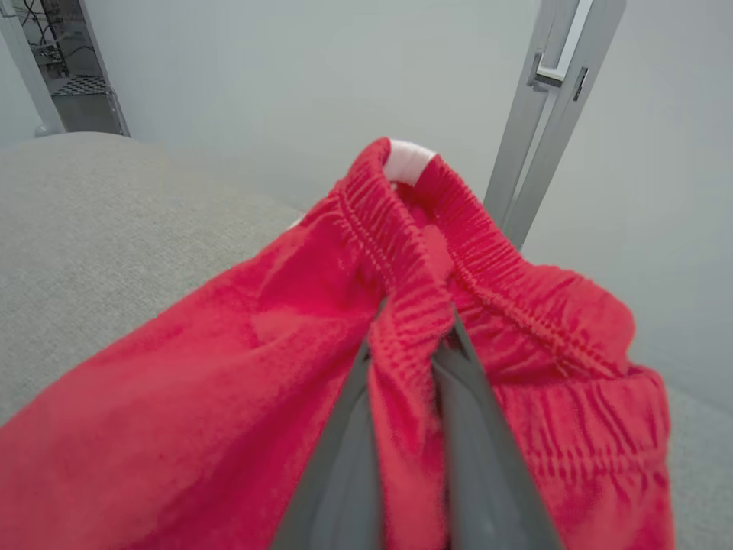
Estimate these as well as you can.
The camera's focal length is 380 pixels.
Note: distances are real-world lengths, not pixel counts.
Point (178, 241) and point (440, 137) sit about 35.8 cm from each other.
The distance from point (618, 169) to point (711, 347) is 27.2 cm.
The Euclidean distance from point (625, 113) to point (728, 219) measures 16.3 cm.
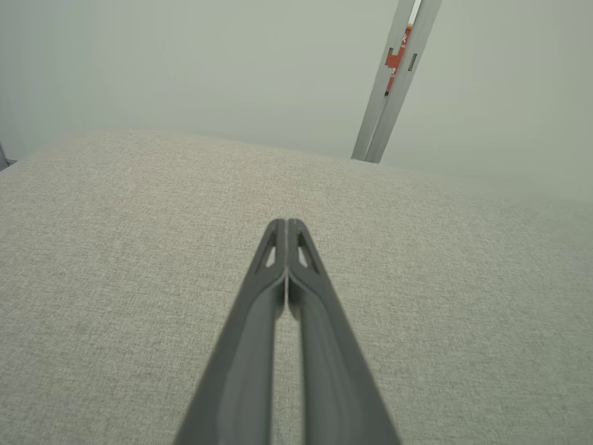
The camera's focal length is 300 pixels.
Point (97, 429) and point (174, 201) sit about 19.5 cm from each other.
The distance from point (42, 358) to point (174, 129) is 66.7 cm.
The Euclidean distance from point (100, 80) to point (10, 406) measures 73.9 cm.
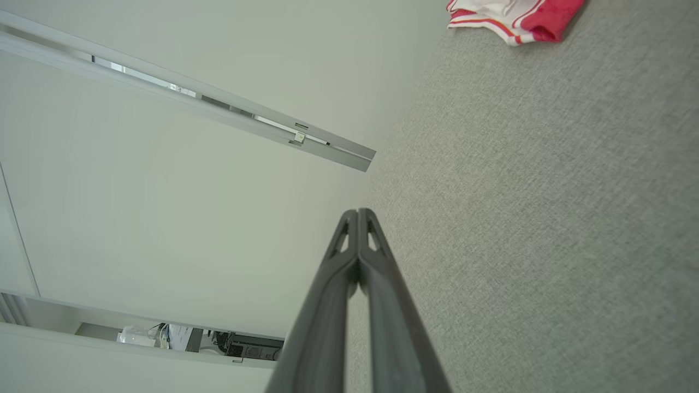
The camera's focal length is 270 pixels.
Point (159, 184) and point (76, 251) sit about 44.4 cm from each other.
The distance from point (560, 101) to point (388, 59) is 56.1 cm.
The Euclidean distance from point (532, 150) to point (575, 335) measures 10.9 cm.
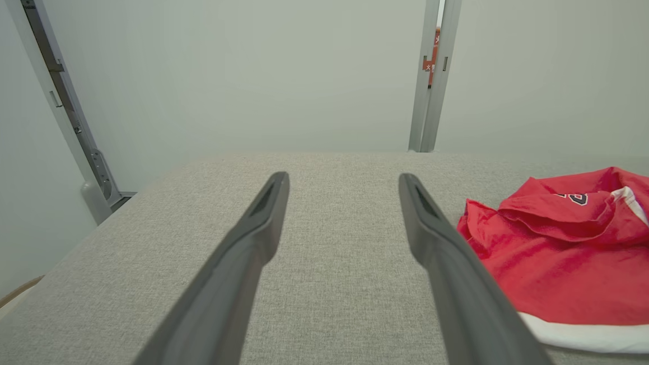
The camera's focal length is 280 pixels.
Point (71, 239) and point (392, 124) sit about 84.5 cm from each other.
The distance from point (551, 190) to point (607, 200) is 5.4 cm.
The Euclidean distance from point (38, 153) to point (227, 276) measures 74.1 cm.
